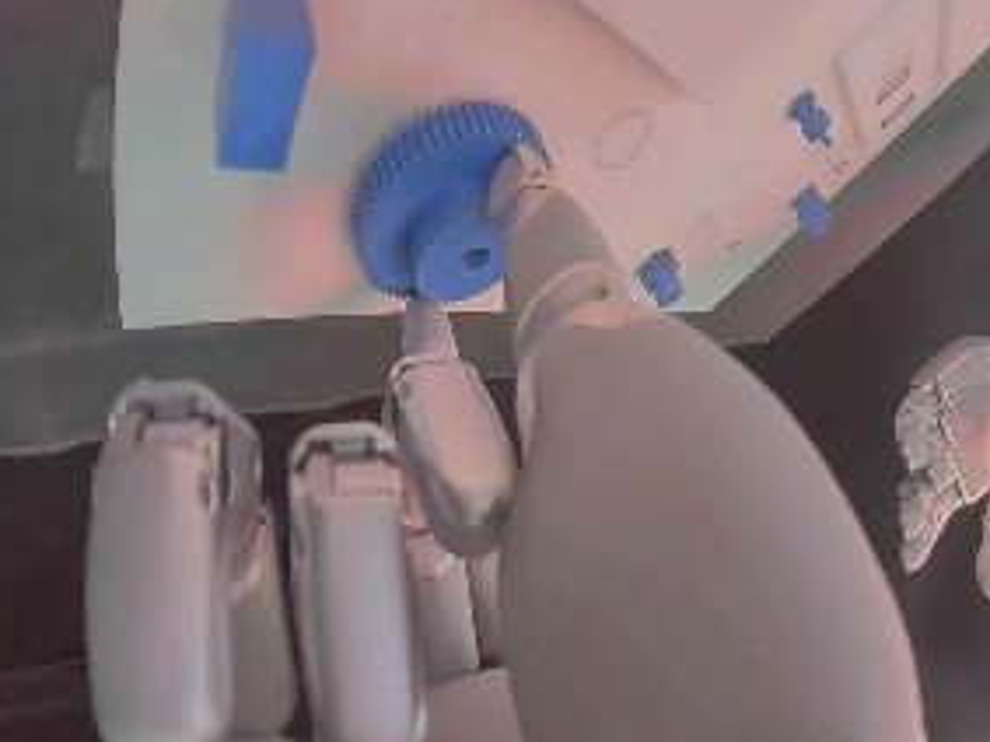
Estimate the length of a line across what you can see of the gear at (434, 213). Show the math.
Physical size ≈ 5.2 cm
Opposite edges: (403, 299), (476, 102)
Size in pixels = √((476 - 403)² + (299 - 102)²) = 210 px
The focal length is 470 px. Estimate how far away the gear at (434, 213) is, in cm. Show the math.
Distance = focal length · physical size / size in pixels = 470 · 5.2 / 210 = 11.6 cm
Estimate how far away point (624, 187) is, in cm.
18.0
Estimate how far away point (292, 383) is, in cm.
17.6
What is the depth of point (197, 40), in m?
0.065
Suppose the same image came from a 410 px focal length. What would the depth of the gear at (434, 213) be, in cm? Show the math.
Distance = focal length · physical size / size in pixels = 410 · 5.2 / 210 = 10.2 cm
